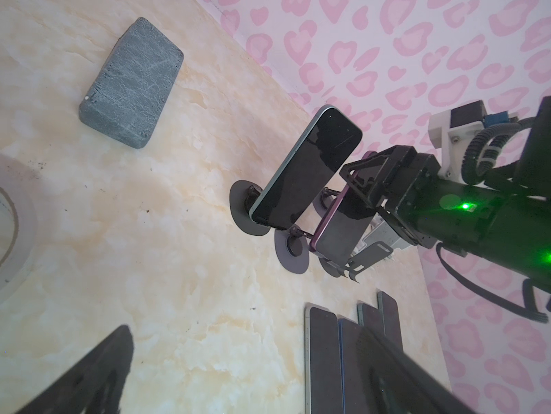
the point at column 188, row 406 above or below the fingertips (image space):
below
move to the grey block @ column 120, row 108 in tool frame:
left: 12.2 cm, then up: 6.6 cm, then forward: 19.3 cm
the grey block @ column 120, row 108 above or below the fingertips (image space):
above
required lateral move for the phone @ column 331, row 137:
right
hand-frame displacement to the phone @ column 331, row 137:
right: 9.6 cm, then up: 4.0 cm, then forward: 18.8 cm
